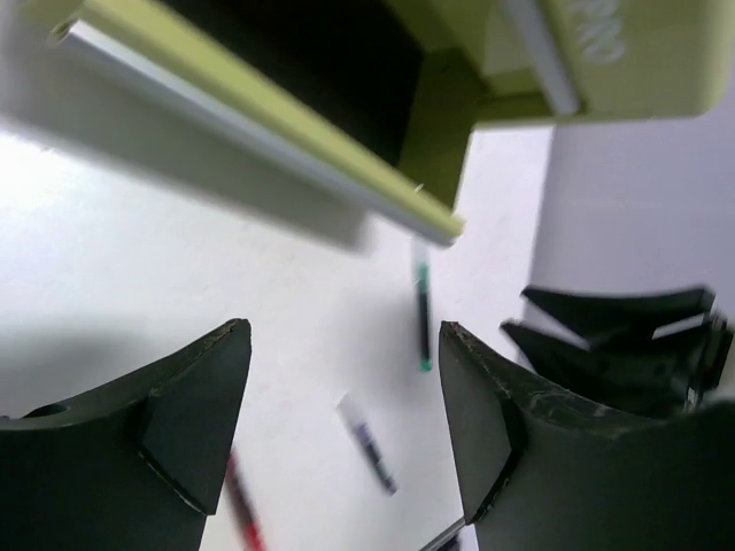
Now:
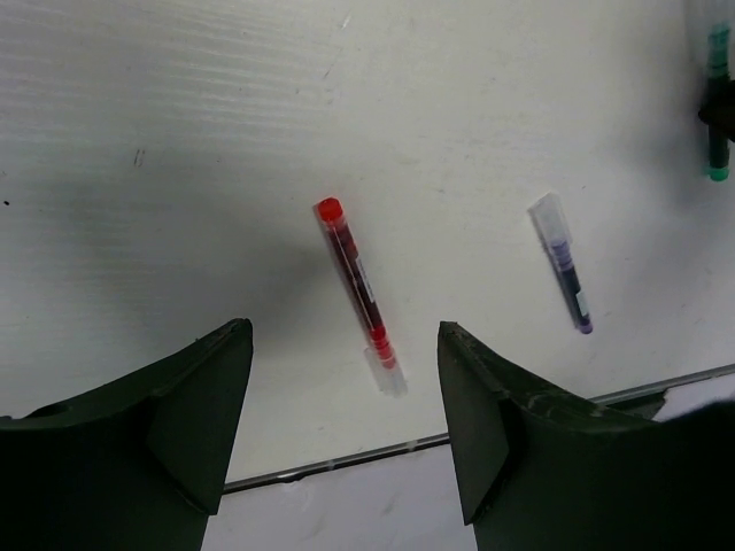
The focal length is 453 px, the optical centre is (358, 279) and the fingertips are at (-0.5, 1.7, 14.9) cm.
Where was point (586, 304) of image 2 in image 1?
[386, 468]
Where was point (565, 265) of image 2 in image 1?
[366, 441]
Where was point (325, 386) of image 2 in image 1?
out of view
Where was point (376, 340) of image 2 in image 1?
[250, 540]
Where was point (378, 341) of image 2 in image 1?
[253, 540]
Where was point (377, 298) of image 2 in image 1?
[255, 496]
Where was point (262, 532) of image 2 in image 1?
out of view
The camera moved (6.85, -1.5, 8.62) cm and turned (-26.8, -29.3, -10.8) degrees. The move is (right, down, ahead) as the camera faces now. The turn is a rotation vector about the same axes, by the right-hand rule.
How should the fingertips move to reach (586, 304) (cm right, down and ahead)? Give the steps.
In image 1: (386, 468)
Lens distortion: small, but the shift is too small to rely on once the turn is undone
Depth ≈ 30.6 cm
Right of the camera = (x - centre x) × depth / focal length = (586 - 358) × 30.6 / 453 = 15.4 cm
Down from the camera = (y - centre y) × depth / focal length = (304 - 279) × 30.6 / 453 = 1.7 cm
Offset = (right, down, depth) - fingertips = (15.4, 1.7, 30.6) - (-0.5, 1.7, 14.9) = (15.9, 0.0, 15.7) cm
Between the fingers? no
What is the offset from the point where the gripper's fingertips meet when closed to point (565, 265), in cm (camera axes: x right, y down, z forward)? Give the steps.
In image 1: (366, 441)
Lens distortion: small, but the shift is too small to rely on once the turn is undone
Depth ≈ 26.8 cm
Right of the camera = (x - centre x) × depth / focal length = (565 - 358) × 26.8 / 453 = 12.2 cm
Down from the camera = (y - centre y) × depth / focal length = (265 - 279) × 26.8 / 453 = -0.8 cm
Offset = (right, down, depth) - fingertips = (12.2, -0.8, 26.8) - (-0.5, 1.7, 14.9) = (12.7, -2.5, 11.9) cm
Between the fingers? no
